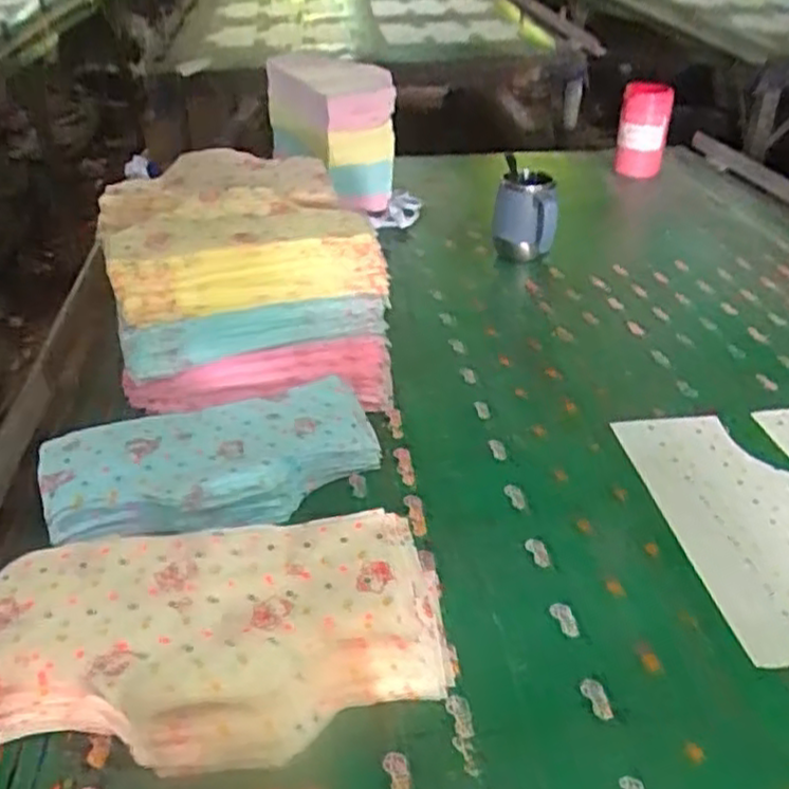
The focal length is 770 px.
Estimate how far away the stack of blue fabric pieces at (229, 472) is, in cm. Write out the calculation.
Edge pixels: (43, 504), (376, 435)
Actual span ≈ 33.5 cm
Span in the image = √((376 − 43)² + (504 − 435)²) = 340 px
Depth = focal length × actual span / span in the image = 770 × 33.5 / 340 = 75.9 cm
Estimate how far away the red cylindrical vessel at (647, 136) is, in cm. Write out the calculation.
Edge pixels: (651, 82), (635, 179)
Actual span ≈ 20.9 cm
Span in the image = √((651 − 635)² + (179 − 82)²) = 98 px
Depth = focal length × actual span / span in the image = 770 × 20.9 / 98 = 164.2 cm
